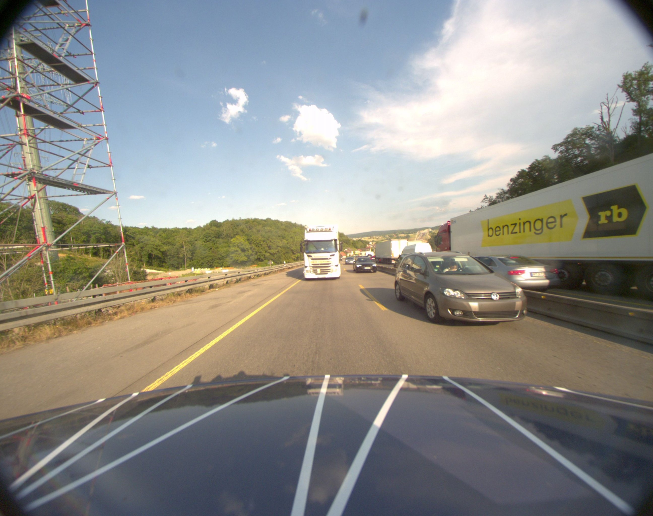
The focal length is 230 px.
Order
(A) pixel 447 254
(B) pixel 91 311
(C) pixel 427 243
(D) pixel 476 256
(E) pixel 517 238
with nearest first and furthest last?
(B) pixel 91 311
(E) pixel 517 238
(D) pixel 476 256
(A) pixel 447 254
(C) pixel 427 243

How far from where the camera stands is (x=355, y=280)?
1518 centimetres

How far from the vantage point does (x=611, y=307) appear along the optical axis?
6.33 metres

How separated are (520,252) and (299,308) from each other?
33.5ft

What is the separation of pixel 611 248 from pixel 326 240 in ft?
39.0

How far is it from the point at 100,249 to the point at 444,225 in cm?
1992

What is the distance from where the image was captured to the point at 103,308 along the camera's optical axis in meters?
6.23

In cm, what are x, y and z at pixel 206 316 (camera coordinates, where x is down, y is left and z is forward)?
(169, 370, 701)

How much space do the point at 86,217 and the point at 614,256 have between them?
54.7ft

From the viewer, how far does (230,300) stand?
9448 millimetres

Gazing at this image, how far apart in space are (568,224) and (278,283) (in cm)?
1429

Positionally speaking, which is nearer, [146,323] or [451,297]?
[451,297]

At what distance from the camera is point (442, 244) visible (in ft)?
58.5

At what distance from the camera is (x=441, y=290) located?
5335 mm

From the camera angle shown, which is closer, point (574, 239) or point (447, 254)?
point (574, 239)

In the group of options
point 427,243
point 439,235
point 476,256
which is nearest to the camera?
point 476,256

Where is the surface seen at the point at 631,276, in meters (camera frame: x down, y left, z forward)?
(0.49, -9.11, 6.87)

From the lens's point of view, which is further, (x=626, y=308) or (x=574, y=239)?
(x=574, y=239)

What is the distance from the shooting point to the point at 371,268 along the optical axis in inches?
853

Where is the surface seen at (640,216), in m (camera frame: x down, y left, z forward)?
(-1.23, -8.61, 6.31)

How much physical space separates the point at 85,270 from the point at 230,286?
42.5 m

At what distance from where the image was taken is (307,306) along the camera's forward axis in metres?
7.83

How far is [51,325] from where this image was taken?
5010 mm
